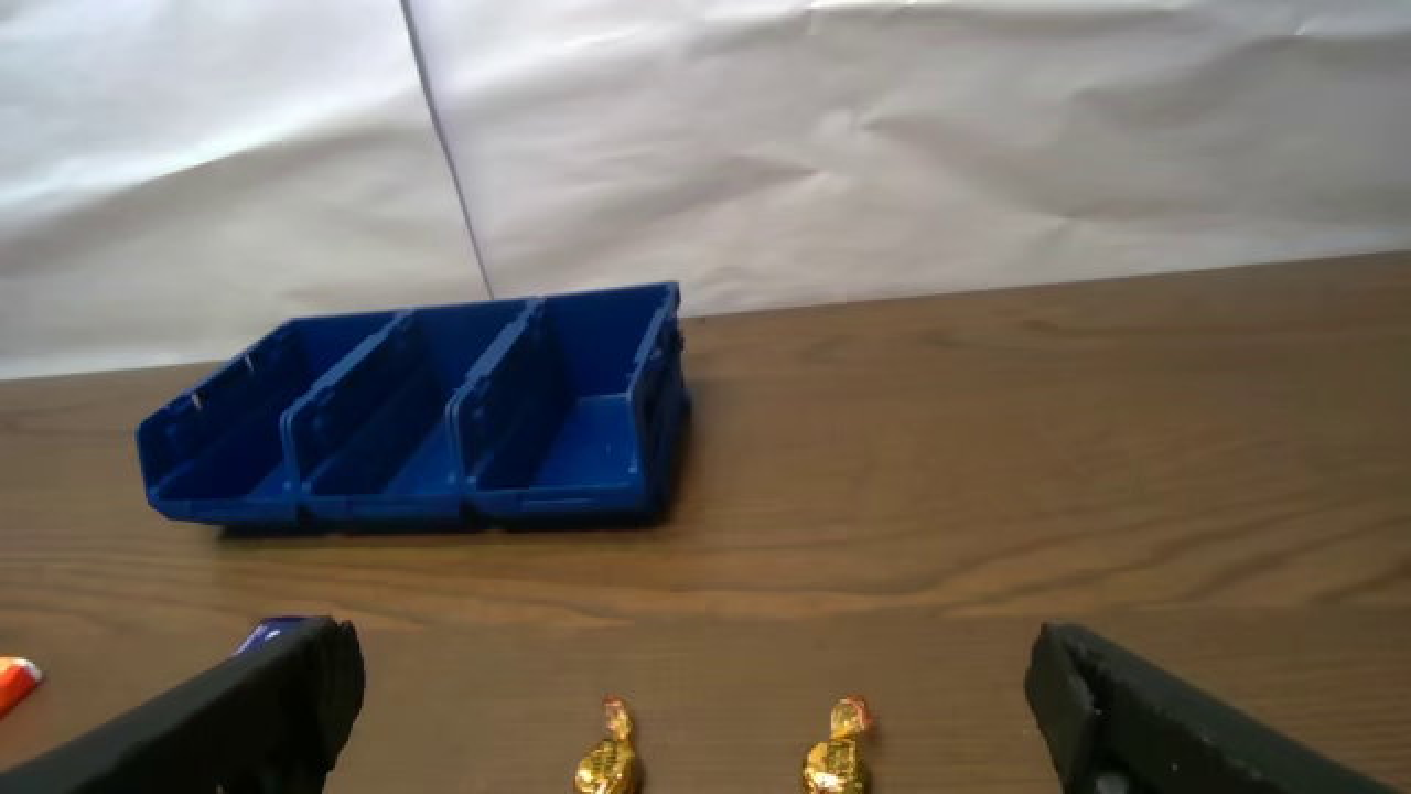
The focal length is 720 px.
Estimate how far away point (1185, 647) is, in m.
0.280
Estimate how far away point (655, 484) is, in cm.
39.6
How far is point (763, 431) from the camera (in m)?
0.460
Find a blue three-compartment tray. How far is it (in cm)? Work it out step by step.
Position in the image: (472, 411)
Edges: (140, 449), (689, 397)
Size in pixels = √((689 − 140)² + (449 − 397)²) = 551 px
Physical size ≈ 32.1 cm
Distance from the camera = focal length × physical size / size in pixels = 720 × 32.1 / 551 = 41.9 cm
